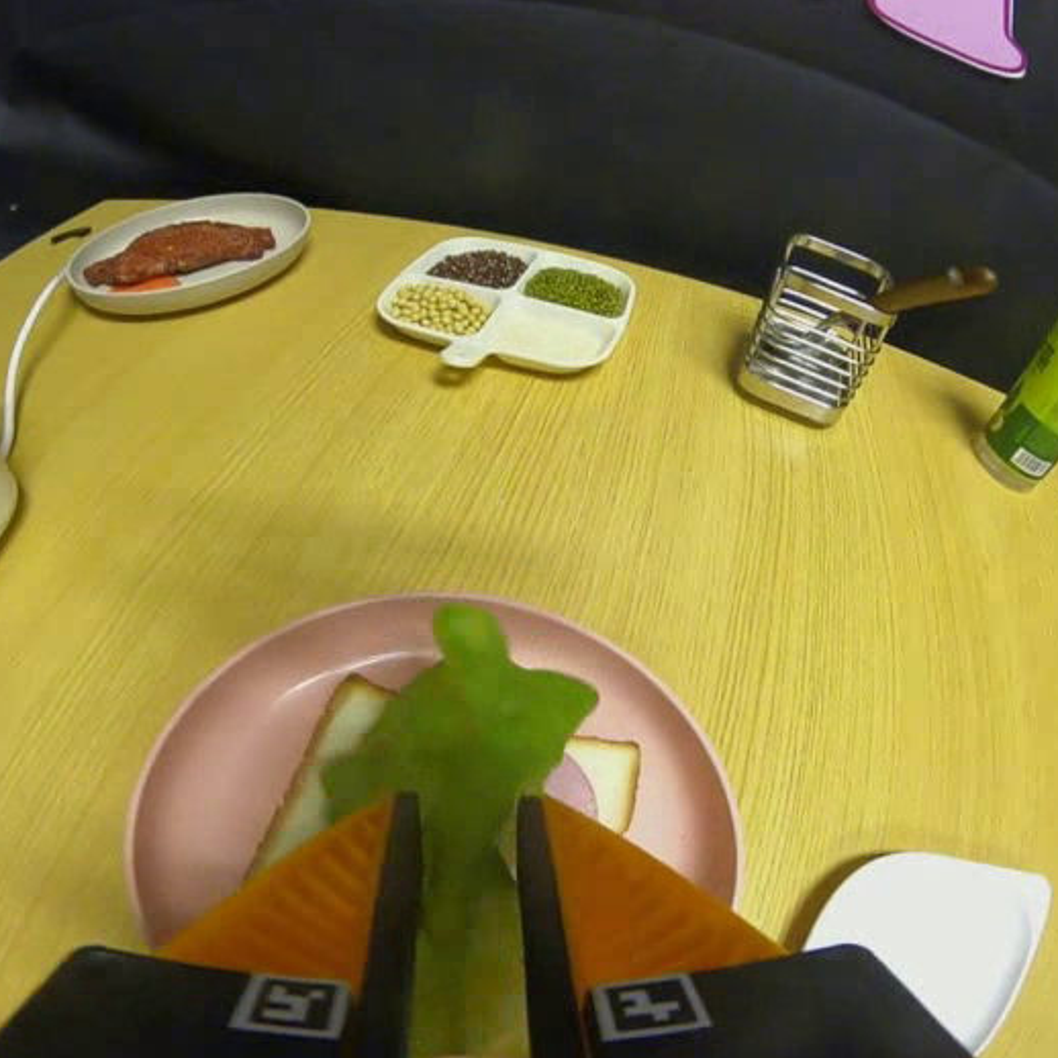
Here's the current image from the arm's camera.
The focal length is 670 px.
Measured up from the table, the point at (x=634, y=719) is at 2cm.
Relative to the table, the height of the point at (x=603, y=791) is 2cm.
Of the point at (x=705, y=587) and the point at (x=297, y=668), the point at (x=705, y=587) is lower.
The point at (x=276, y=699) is 2cm above the table.
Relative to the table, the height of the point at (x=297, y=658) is 3cm.
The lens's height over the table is 25cm.
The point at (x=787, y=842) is 0cm above the table.
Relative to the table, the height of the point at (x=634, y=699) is 2cm.
